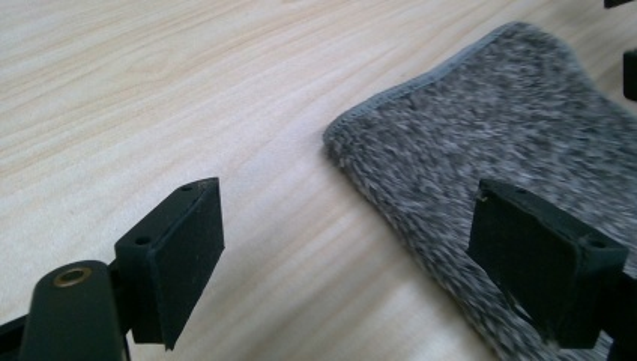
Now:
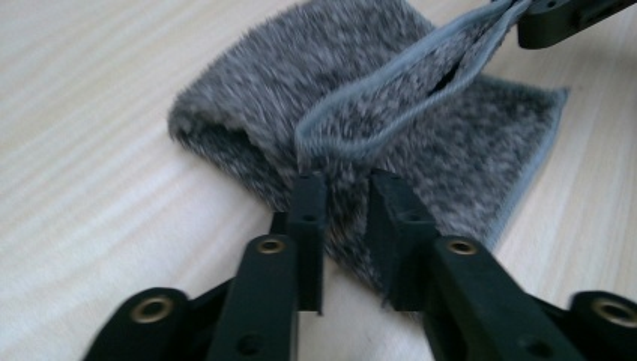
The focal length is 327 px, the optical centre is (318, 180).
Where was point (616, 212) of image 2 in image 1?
out of view
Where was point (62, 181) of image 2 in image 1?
[353, 299]
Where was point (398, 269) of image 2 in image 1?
on the gripper
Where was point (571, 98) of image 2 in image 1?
out of view
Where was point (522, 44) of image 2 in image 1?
moved
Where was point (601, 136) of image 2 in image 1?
out of view
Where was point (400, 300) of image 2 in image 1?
on the gripper
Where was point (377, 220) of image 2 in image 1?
on the gripper
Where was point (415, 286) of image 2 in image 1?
on the gripper
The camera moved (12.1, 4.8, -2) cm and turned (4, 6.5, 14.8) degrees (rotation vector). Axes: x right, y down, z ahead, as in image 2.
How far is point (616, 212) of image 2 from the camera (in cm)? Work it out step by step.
Match in image 1: out of view, so can't triangulate
Depth ~ 16.3 cm
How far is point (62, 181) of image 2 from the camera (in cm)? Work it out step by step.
Match in image 1: (353, 299)
Lens distortion: small
Corrected for the turn = (353, 299) rotated by (-4, -6.5, -14.8) degrees = (349, 315)
Shift in x = 349 - 62 = 287 px
Pixels from centre = 349 - 318 = 31 px
Depth = (focal length * move right - pixels from centre * move ahead) / shift = (327 * 12.1 - 31 * (-2)) / 287 = (3956.7 - (-62)) / 287 = 4018.7 / 287 = 14.0 cm
